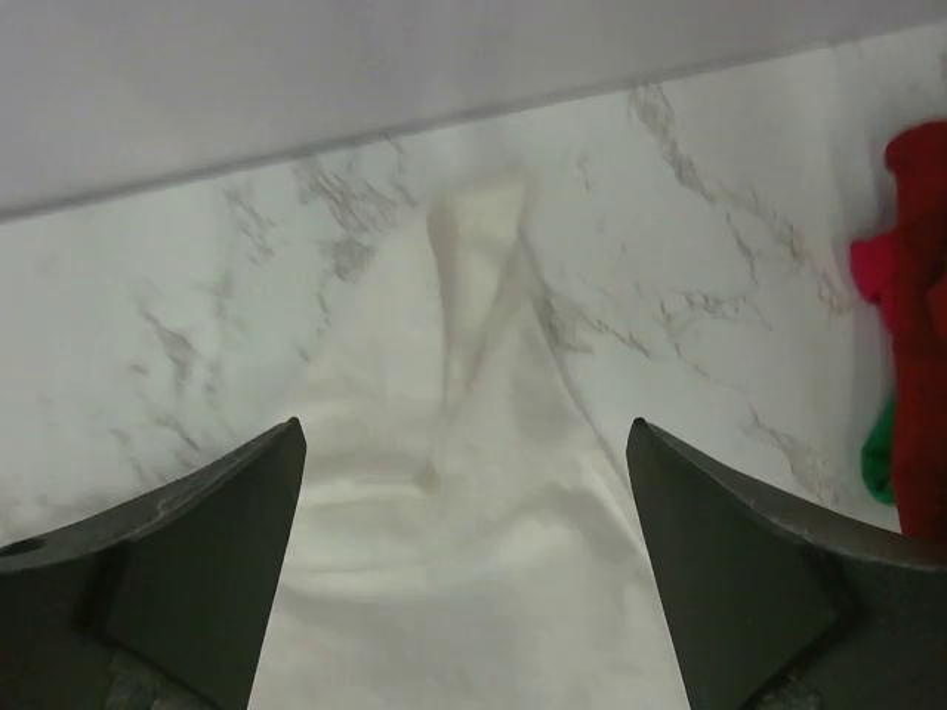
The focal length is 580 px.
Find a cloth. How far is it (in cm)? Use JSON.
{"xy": [906, 284], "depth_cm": 24.6}
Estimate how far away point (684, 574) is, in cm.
11.1
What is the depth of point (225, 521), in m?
0.10
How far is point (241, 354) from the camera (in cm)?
28.2
